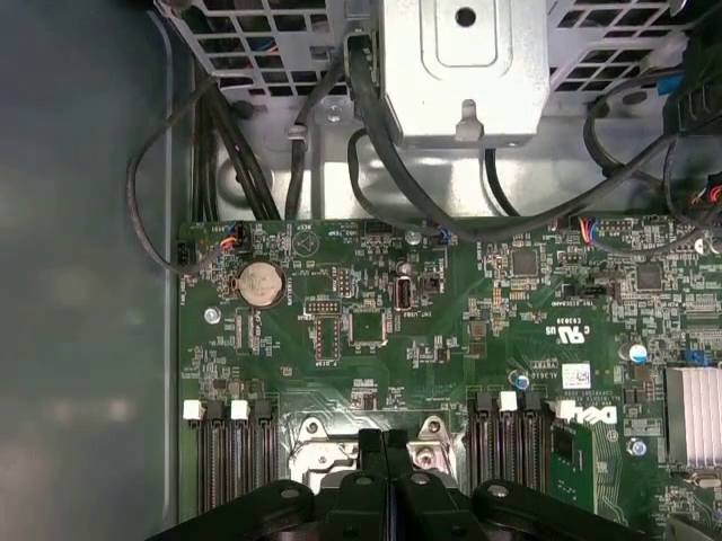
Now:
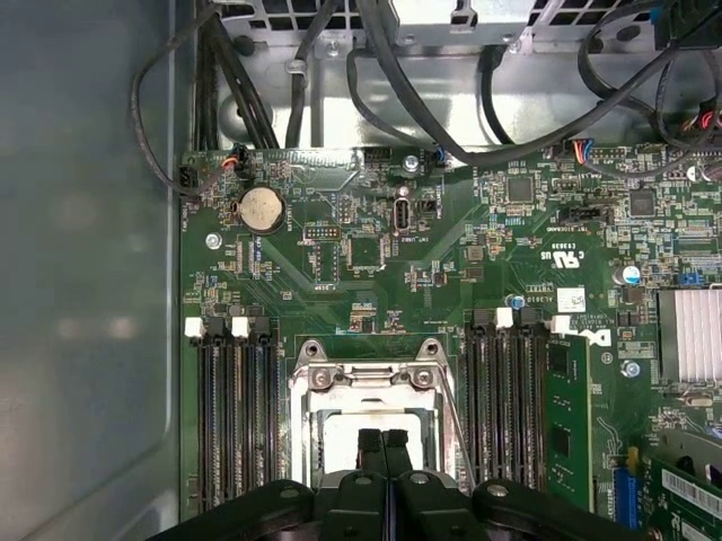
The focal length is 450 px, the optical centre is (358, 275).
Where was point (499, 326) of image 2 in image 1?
[503, 409]
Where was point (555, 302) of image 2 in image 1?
[560, 378]
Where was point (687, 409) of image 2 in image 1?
[695, 489]
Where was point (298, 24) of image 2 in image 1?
[298, 91]
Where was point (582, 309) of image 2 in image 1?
[587, 385]
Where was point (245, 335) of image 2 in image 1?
[244, 417]
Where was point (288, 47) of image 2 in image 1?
[288, 110]
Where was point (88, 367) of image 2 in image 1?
[83, 479]
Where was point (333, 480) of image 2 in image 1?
on the gripper
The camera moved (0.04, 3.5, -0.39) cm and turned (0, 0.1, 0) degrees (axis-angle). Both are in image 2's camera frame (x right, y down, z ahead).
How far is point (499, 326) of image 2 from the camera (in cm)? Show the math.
Same point in image 1: (503, 409)
Lens distortion: small
Without the rotation = (503, 409) rotated by (0, -0.1, 0) degrees = (502, 409)
Shift in y = 409 - 326 = 83 px
Pixels from centre = 409 - 275 = 134 px
Depth = (focal length · move down - pixels from centre · move ahead) / shift = (450 · 3.5 - 134 · (-0.39)) / 83 = (1575 - (-52.26)) / 83 = 1627.26 / 83 = 19.6 cm
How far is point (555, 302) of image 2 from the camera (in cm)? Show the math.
Same point in image 1: (560, 378)
Lens distortion: small
Without the rotation = (560, 378) rotated by (0, -0.1, 0) degrees = (559, 378)
Shift in y = 378 - 302 = 76 px
Pixels from centre = 378 - 275 = 103 px
Depth = (focal length · move down - pixels from centre · move ahead) / shift = (450 · 3.5 - 103 · (-0.39)) / 76 = (1575 - (-40.17)) / 76 = 1615.17 / 76 = 21.3 cm
